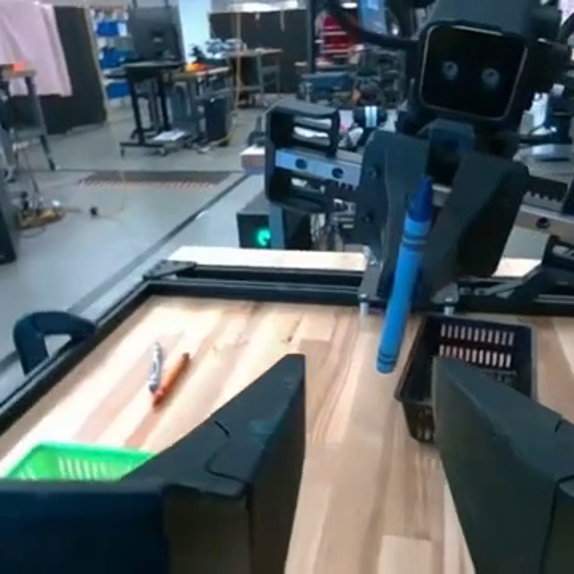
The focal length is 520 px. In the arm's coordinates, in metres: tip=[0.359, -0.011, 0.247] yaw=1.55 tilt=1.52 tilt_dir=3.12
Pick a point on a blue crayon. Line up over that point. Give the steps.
Blue crayon: pixel (404, 275)
Going straight down, the gripper lands: below the picture
Offset right in the picture ≈ 0.016 m
Offset up in the picture ≈ 0.079 m
Picture right, in the arm's axes = (cos(yaw), sin(yaw)) = (cos(1.55), sin(1.55)) = (0.021, 1.000)
Picture up, in the arm's axes = (-sin(yaw), cos(yaw)) = (-1.000, 0.021)
Move = offset right × picture right + offset up × picture up = 0.016 × (0.021, 1.000) + 0.079 × (-1.000, 0.021) = (-0.079, 0.018) m
Target = tip + move = (0.359, -0.011) + (-0.079, 0.018) = (0.280, 0.007) m
Length of the move = √((-0.079)² + 0.018²) = 0.081 m
Lined up to begin with (within 0.02 m)? 0.081 ≥ 0.02, so no
